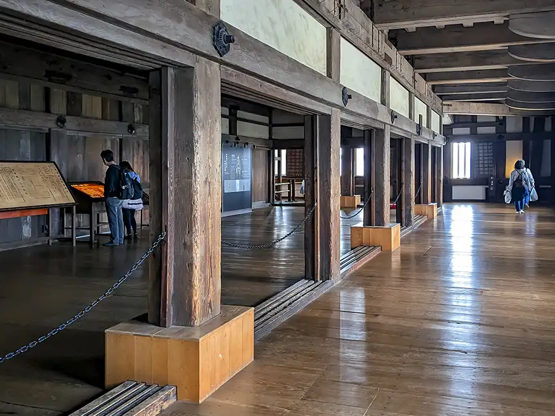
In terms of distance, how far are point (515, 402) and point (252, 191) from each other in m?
12.4

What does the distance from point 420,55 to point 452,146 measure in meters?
9.32

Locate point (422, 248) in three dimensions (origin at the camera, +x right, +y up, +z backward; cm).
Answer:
(205, -58, -770)

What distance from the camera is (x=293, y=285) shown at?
16.4 ft

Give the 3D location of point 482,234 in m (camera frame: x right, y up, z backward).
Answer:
(3.45, -0.45, -9.14)

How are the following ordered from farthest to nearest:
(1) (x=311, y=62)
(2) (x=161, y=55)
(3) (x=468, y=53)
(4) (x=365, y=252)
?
(3) (x=468, y=53) > (4) (x=365, y=252) > (1) (x=311, y=62) > (2) (x=161, y=55)

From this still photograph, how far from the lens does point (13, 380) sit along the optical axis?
3.05m

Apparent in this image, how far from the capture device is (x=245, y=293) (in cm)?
495

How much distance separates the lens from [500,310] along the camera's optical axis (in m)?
4.36

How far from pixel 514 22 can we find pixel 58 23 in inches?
205

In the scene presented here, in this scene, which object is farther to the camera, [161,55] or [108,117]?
[108,117]

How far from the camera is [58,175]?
25.9 feet

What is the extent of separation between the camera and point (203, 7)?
9.50ft

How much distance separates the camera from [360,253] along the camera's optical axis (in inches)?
270

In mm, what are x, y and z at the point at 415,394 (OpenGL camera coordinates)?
(695, -936, -2769)

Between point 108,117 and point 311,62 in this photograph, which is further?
point 108,117

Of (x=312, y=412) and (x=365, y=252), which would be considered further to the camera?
(x=365, y=252)

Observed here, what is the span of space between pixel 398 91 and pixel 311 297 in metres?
4.96

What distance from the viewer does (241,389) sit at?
2877 mm

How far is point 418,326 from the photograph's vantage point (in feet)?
12.9

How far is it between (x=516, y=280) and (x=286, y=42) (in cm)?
335

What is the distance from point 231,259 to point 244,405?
414cm

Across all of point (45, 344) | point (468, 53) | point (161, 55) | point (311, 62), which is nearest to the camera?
point (161, 55)
